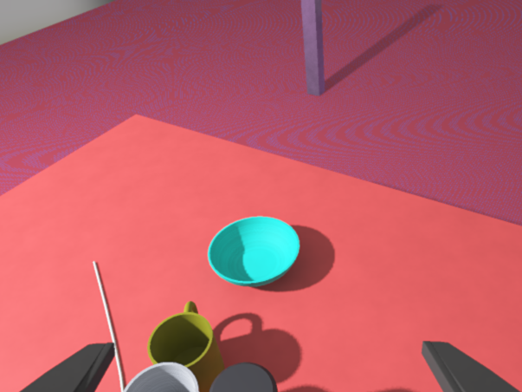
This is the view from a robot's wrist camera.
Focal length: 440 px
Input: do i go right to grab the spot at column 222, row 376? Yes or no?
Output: no
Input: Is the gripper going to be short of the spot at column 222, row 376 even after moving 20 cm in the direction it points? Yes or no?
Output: yes
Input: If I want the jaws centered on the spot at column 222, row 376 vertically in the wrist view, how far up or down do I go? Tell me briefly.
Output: The spot at column 222, row 376 is 20.0 cm down.
